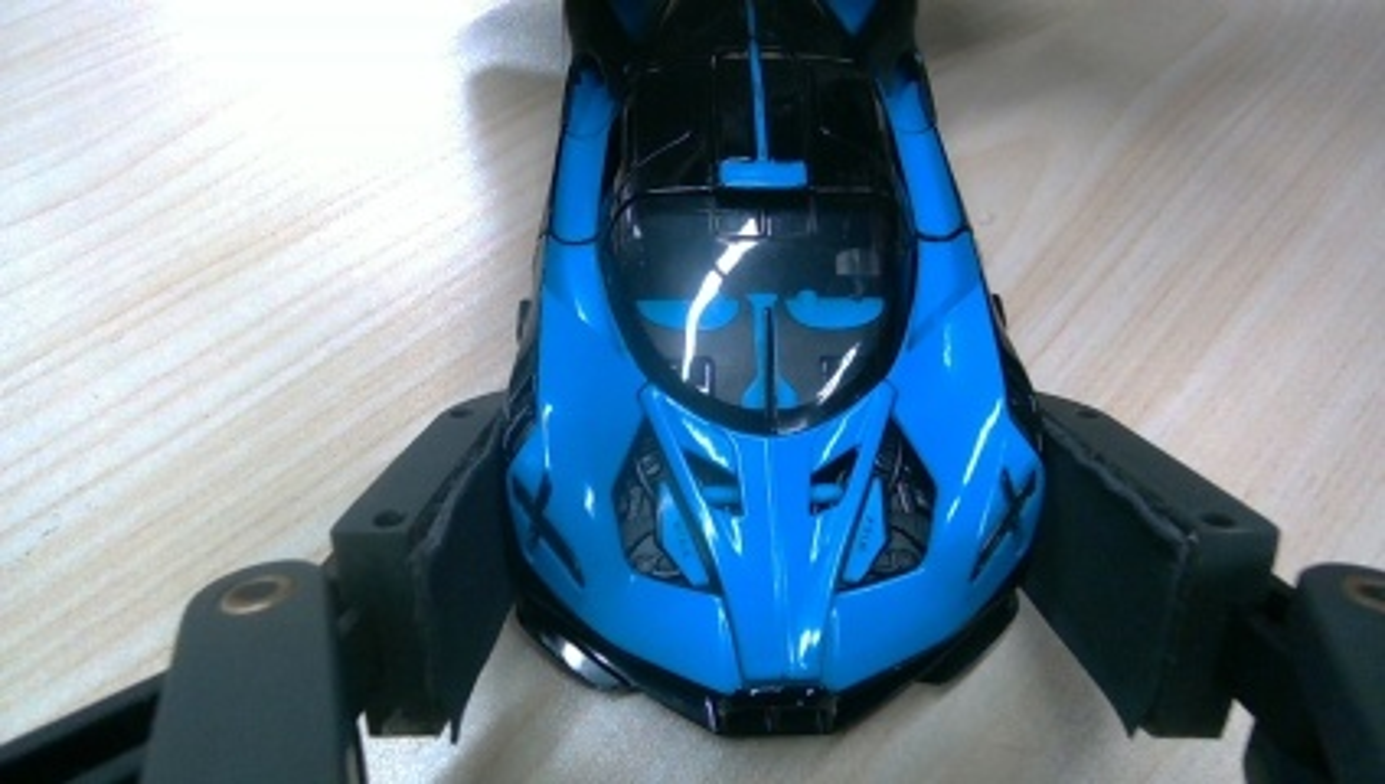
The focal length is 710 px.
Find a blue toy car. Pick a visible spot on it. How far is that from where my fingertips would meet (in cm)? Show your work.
Where the fingertips would meet: pixel (753, 439), depth ≈ 11.4 cm
Blue toy car: pixel (775, 472), depth ≈ 7.7 cm
Ahead = object depth − fingertip depth = 7.7 − 11.4 = -3.7 cm
Right of the fingertips ≈ -0.1 cm
Down from the fingertips ≈ 0.1 cm
Distance = √(ahead² + right² + down²) = √((-3.7)² + (-0.1)² + 0.1²) = 3.7 cm
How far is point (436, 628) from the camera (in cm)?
6.4
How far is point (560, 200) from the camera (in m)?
0.10
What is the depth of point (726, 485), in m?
0.08
